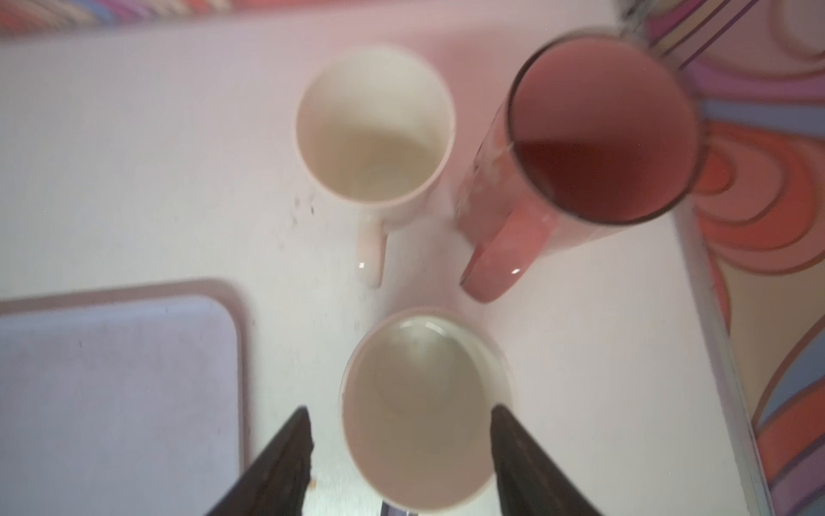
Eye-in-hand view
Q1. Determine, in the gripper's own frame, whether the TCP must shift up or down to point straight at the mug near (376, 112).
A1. For pointing at the mug near (376, 112), the required vertical shift in the gripper's frame is up.

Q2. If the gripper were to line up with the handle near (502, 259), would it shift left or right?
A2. The handle near (502, 259)? right.

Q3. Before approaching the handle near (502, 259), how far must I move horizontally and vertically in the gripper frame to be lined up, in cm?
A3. Move the gripper 5 cm to the right and 3 cm up.

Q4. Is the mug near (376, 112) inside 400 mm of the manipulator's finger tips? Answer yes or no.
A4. yes

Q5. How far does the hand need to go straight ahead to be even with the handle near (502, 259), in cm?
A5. Roughly 5 cm ahead of the tips.

